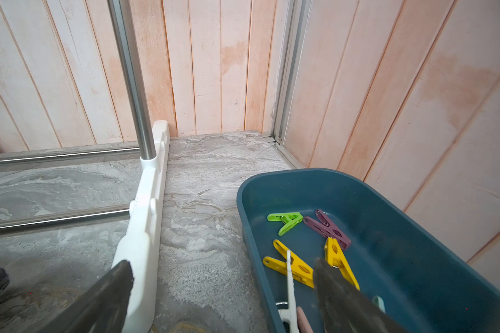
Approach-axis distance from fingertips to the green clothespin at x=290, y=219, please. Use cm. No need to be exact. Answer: 13 centimetres
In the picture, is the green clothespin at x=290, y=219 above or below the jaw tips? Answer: above
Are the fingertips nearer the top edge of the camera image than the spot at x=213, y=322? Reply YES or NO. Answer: YES
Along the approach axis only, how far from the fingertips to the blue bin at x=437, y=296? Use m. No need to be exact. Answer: 0.04 metres
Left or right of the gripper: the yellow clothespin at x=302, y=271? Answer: right
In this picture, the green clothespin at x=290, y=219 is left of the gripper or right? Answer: right
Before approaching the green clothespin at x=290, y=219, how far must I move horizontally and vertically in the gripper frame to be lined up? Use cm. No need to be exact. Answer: right by 9 centimetres / down by 9 centimetres
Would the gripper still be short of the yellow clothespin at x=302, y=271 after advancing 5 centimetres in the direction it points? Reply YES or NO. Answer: YES
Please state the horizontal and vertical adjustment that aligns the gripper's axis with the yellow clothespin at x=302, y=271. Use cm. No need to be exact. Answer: right by 8 centimetres / down by 9 centimetres
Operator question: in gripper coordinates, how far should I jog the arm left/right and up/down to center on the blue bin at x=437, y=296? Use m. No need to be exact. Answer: right by 0.19 metres / down by 0.08 metres
